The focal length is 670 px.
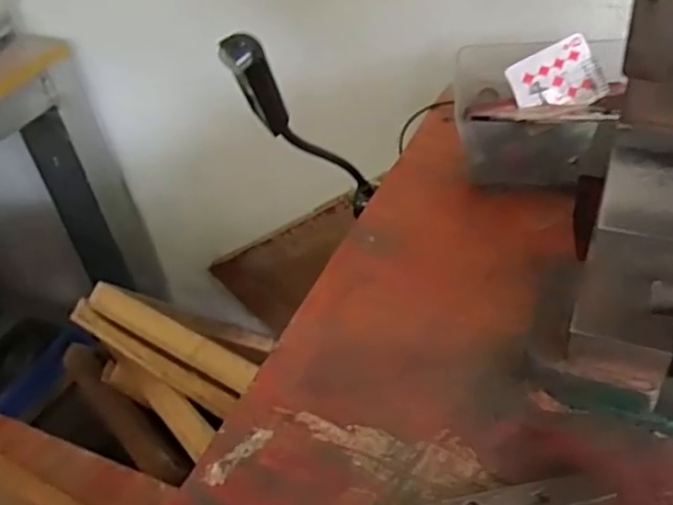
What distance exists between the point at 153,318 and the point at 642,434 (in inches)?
20.12

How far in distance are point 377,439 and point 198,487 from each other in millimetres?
96

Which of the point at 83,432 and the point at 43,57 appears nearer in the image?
the point at 43,57

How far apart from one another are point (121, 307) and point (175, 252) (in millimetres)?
370

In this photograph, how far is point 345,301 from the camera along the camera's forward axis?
454 millimetres

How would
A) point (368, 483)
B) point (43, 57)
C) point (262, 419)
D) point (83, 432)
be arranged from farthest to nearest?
1. point (83, 432)
2. point (43, 57)
3. point (262, 419)
4. point (368, 483)

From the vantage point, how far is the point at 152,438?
30.62 inches

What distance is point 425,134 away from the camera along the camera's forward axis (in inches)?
23.50

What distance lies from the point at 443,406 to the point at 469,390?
18 millimetres

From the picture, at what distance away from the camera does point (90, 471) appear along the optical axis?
63.0 centimetres

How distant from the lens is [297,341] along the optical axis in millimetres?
434

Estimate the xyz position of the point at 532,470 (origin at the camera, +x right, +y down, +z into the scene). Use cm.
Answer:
(10.0, 11.0, 33.8)

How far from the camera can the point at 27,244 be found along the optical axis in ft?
4.087

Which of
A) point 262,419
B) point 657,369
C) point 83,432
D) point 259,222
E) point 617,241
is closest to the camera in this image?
point 657,369

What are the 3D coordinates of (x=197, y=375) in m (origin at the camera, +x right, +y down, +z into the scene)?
(-0.142, 0.126, 0.710)

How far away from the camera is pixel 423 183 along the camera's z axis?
54.1cm

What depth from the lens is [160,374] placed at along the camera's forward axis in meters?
0.727

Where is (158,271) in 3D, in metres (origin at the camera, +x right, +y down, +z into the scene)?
(-0.291, 0.029, 1.127)

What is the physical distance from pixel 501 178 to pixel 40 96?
2.049ft

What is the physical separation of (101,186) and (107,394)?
30.9cm

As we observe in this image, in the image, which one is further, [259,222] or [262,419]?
[259,222]

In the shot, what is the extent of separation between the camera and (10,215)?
122.0 centimetres
